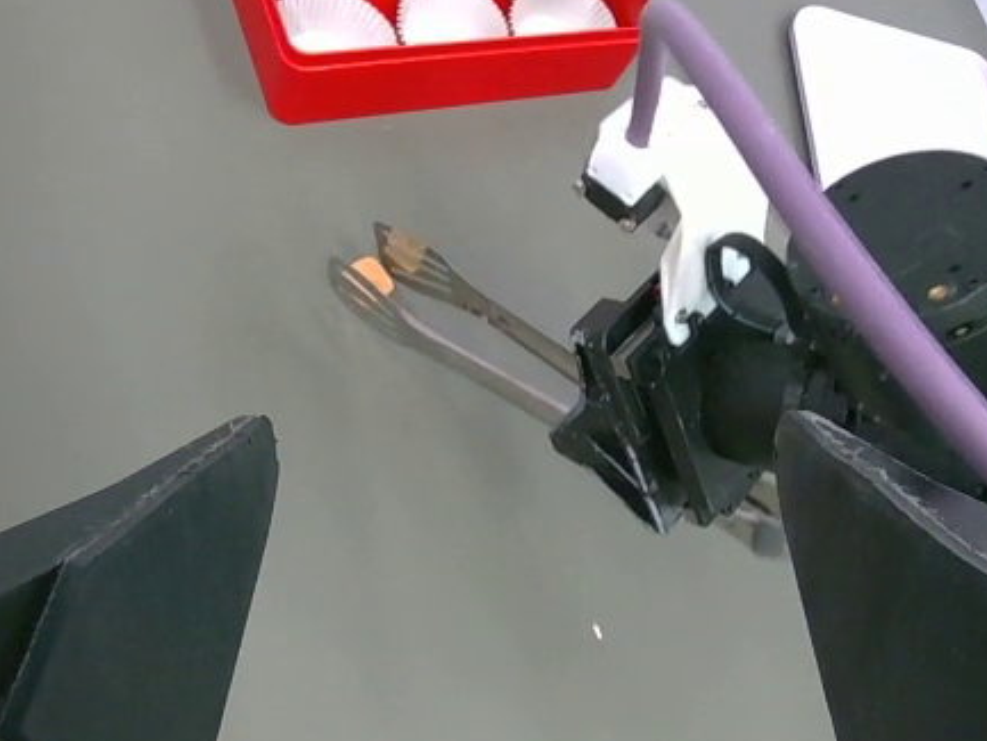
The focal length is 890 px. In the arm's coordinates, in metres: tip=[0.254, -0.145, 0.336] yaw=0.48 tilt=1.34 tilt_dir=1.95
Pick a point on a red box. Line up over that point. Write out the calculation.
Red box: pixel (438, 87)
Going straight down, the gripper lands at: (279, 633)
Error right in the picture ≈ 0.055 m
Error up in the picture ≈ 0.313 m
Picture right, in the arm's axes = (cos(yaw), sin(yaw)) = (cos(0.48), sin(0.48)) = (0.887, 0.462)
Picture up, in the arm's axes = (-sin(yaw), cos(yaw)) = (-0.462, 0.887)
Move = error right * picture right + error up * picture up = 0.055 * (0.887, 0.462) + 0.313 * (-0.462, 0.887) = (-0.096, 0.303) m
New position = tip + move = (0.254, -0.145) + (-0.096, 0.303) = (0.158, 0.158) m
Length of the move = sqrt((-0.096)^2 + 0.303^2) = 0.318 m
Lined up already (within 0.02 m)? 0.318 >= 0.02, so no
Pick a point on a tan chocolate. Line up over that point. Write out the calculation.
Tan chocolate: pixel (372, 277)
Going straight down, the gripper lands at: (279, 633)
Error right in the picture ≈ 0.029 m
Error up in the picture ≈ 0.191 m
Picture right, in the arm's axes = (cos(yaw), sin(yaw)) = (cos(0.48), sin(0.48)) = (0.887, 0.462)
Picture up, in the arm's axes = (-sin(yaw), cos(yaw)) = (-0.462, 0.887)
Move = error right * picture right + error up * picture up = 0.029 * (0.887, 0.462) + 0.191 * (-0.462, 0.887) = (-0.063, 0.183) m
New position = tip + move = (0.254, -0.145) + (-0.063, 0.183) = (0.191, 0.038) m
Length of the move = sqrt((-0.063)^2 + 0.183^2) = 0.194 m
Lined up already (within 0.02 m)? 0.194 >= 0.02, so no
